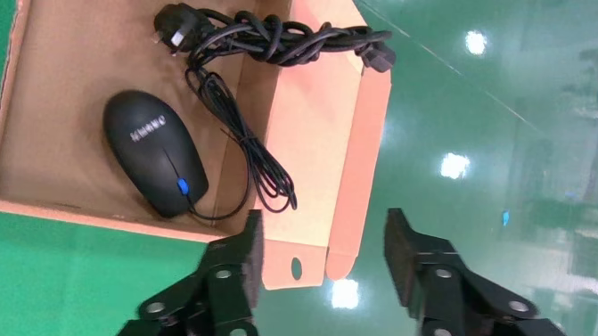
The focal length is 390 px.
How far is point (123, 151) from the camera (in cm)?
29.7
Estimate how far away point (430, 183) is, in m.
0.609
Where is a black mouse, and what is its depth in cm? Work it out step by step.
Location: (150, 140)
Endpoints: (119, 93), (191, 205)
Size in pixels = √((191 − 119)² + (205 − 93)²) = 133 px
Physical size ≈ 10.4 cm
Depth = focal length × physical size / size in pixels = 390 × 10.4 / 133 = 30.5 cm
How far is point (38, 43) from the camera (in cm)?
27.1
